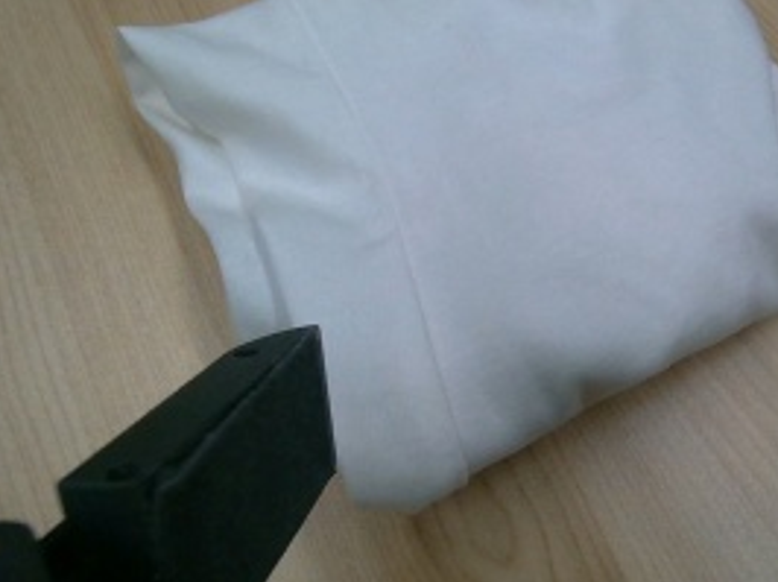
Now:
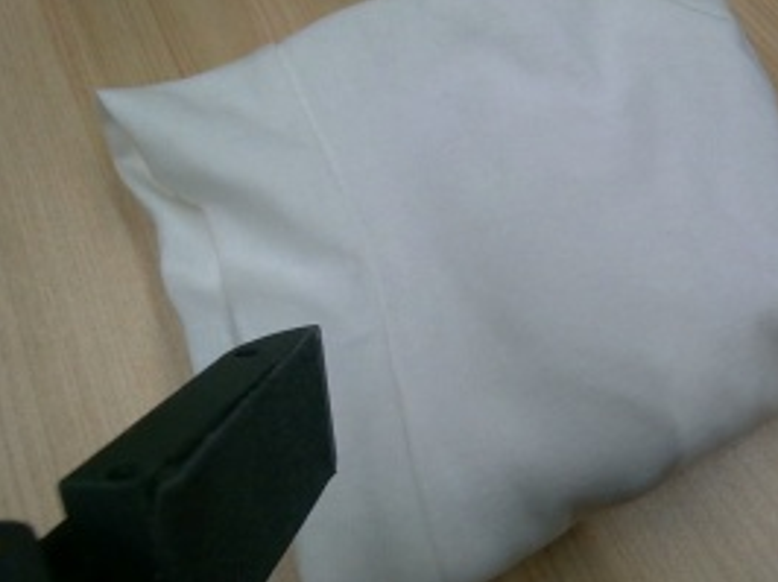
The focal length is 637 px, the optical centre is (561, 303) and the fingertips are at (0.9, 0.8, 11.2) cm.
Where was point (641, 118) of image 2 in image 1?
[633, 42]
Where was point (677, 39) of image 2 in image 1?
out of view
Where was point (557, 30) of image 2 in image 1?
out of view
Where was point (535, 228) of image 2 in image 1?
[537, 140]
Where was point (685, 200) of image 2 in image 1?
[677, 112]
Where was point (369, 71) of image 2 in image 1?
[374, 7]
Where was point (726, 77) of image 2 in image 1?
[711, 5]
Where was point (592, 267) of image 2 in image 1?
[592, 171]
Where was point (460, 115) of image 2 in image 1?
[462, 43]
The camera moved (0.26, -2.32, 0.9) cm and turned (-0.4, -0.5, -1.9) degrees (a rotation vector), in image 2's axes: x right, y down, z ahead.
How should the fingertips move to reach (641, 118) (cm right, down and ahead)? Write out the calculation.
Same point in image 1: (633, 42)
Lens distortion: small
Without the rotation = (633, 42) rotated by (0.4, 0.5, 1.9) degrees = (648, 39)
Shift in y = 39 − 118 = -79 px
Pixels from centre = 39 − 303 = -264 px
Depth = (focal length × move down − pixels from centre × move ahead) ÷ shift = (637 × (-2.32) − (-264) × 0.9) ÷ (-79) = (-1477.84 − (-237.6)) ÷ (-79) = -1240.24 ÷ (-79) = 15.7 cm
Right of the camera = (x − centre x) × depth ÷ focal length = (641 − 561) × 15.7 ÷ 637 = 2.0 cm
Down from the camera = (y − centre y) × depth ÷ focal length = (118 − 303) × 15.7 ÷ 637 = -4.6 cm
Offset = (right, down, depth) − fingertips = (2.0, -4.6, 15.7) − (0.9, 0.8, 11.2) = (1.1, -5.4, 4.5) cm
Would closing now pinch that exact spot? no
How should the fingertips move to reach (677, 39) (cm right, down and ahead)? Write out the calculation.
Same point in image 1: out of view, so can't triangulate
Depth ≈ 17.0 cm
Right of the camera = (x − centre x) × depth ÷ focal length = (677 − 561) × 17.0 ÷ 637 = 3.1 cm
Down from the camera = (y − centre y) × depth ÷ focal length = (39 − 303) × 17.0 ÷ 637 = -7.0 cm
Offset = (right, down, depth) − fingertips = (3.1, -7.0, 17.0) − (0.9, 0.8, 11.2) = (2.2, -7.8, 5.8) cm
Would closing now pinch that exact spot? no
